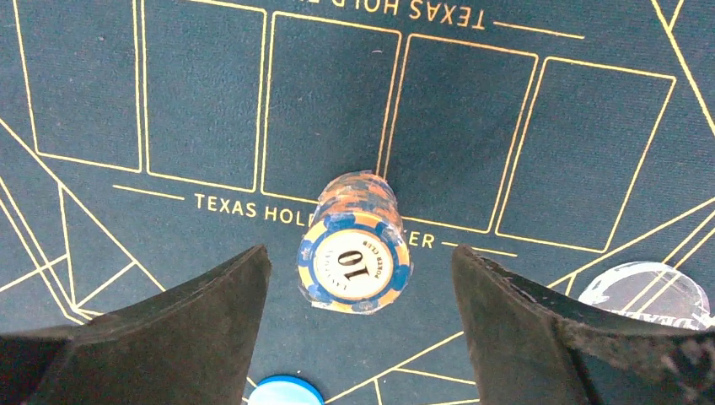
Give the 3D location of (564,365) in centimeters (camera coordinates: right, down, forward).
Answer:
(3.7, 2.9, 6.5)

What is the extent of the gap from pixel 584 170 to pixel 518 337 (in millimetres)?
129

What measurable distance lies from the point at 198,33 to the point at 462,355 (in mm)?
225

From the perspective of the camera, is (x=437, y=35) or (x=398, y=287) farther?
(x=437, y=35)

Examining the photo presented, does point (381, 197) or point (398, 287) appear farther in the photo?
point (381, 197)

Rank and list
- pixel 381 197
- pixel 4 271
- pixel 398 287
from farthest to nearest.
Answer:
1. pixel 4 271
2. pixel 381 197
3. pixel 398 287

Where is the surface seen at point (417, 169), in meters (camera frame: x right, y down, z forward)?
(0.029, -0.019, 0.185)

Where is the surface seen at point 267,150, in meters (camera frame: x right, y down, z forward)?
(-0.048, -0.029, 0.187)

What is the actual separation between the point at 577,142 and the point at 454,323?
11.7 centimetres

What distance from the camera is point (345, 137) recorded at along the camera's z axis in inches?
7.18

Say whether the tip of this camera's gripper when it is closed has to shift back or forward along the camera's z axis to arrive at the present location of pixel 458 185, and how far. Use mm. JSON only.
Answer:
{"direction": "forward", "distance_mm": 36}

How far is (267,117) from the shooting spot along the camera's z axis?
18.2 cm

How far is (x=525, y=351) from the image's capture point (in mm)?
81

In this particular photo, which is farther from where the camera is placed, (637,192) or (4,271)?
(4,271)

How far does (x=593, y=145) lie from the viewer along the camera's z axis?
0.574 feet

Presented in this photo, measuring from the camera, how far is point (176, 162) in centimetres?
19.3

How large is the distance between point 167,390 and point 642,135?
212mm

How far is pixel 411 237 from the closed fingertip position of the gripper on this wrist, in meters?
0.055

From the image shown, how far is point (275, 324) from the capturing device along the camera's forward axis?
8.69 inches

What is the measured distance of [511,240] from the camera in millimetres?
193

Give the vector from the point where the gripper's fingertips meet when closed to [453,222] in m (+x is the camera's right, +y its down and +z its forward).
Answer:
(0.049, -0.010, 0.043)

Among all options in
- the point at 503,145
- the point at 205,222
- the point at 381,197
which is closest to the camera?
the point at 381,197

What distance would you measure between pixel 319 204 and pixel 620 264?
0.164 metres

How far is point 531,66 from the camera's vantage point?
16.6 cm

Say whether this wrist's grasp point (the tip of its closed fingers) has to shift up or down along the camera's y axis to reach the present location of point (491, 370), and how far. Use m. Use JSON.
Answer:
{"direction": "down", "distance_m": 0.028}

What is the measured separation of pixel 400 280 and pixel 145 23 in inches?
6.63

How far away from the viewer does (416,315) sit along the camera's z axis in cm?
21.2
